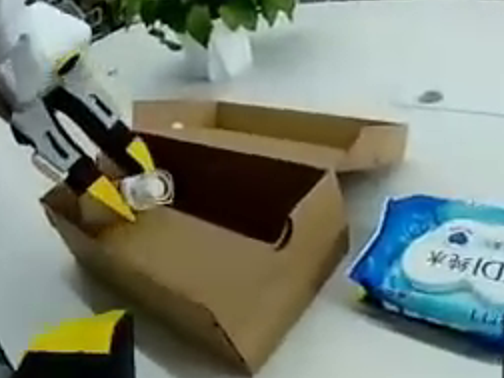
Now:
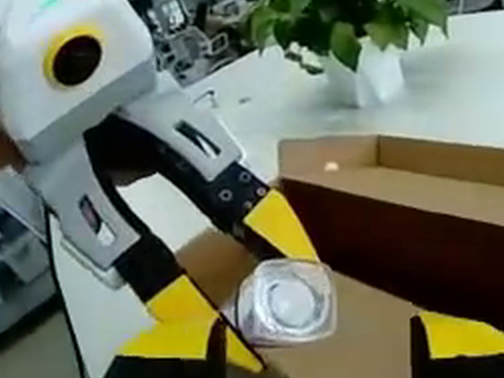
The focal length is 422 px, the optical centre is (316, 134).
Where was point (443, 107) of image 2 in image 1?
[282, 81]
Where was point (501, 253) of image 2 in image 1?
[289, 181]
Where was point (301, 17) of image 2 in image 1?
out of view
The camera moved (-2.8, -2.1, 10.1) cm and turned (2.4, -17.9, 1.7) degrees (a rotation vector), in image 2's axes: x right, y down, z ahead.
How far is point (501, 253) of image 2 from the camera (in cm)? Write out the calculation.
In image 1: (289, 181)
Lens distortion: too large to triangulate
Depth ~ 25.2 cm
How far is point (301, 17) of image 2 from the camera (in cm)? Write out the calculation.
In image 1: out of view, so can't triangulate
Depth ~ 69.3 cm
